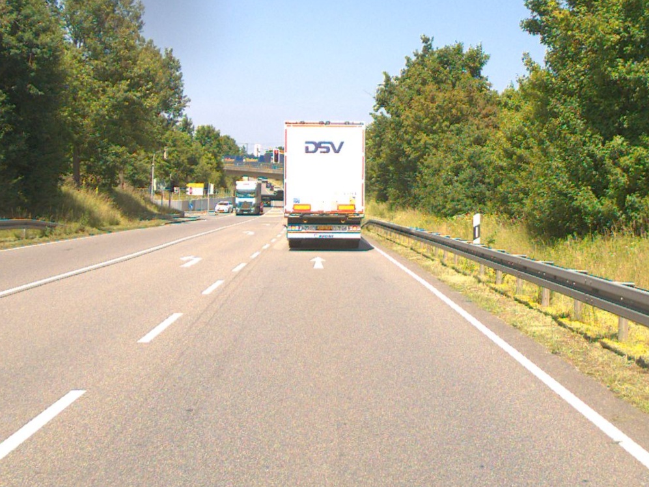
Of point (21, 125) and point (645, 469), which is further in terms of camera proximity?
point (21, 125)

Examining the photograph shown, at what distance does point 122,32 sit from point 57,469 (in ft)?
215

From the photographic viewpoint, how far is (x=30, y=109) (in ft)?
153

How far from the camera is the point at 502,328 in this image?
12841mm

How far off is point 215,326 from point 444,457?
22.4ft

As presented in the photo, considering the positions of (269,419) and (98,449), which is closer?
(98,449)

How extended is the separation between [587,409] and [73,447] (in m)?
3.77

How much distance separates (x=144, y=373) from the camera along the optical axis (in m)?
9.36

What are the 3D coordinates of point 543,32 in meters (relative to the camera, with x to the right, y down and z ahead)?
(5.89, -5.42, 28.02)

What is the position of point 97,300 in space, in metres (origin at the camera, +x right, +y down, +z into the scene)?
(-3.43, 0.82, 16.03)

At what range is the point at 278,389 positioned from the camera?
8.58 m

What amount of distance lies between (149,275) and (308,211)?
11.8 metres

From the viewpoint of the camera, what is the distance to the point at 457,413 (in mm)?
7773

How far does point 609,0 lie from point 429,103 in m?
42.8

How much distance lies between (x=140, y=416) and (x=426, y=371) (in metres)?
2.98

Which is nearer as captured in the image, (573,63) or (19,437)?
(19,437)

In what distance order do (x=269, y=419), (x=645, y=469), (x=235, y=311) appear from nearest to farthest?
(x=645, y=469) < (x=269, y=419) < (x=235, y=311)

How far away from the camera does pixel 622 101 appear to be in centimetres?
2579

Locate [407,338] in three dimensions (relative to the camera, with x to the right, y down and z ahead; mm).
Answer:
(941, 1032, 11984)

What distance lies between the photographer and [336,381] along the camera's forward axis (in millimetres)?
9157

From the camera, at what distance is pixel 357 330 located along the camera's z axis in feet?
41.5

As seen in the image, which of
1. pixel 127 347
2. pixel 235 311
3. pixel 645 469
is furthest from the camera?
pixel 235 311

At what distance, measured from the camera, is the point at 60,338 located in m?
11.7
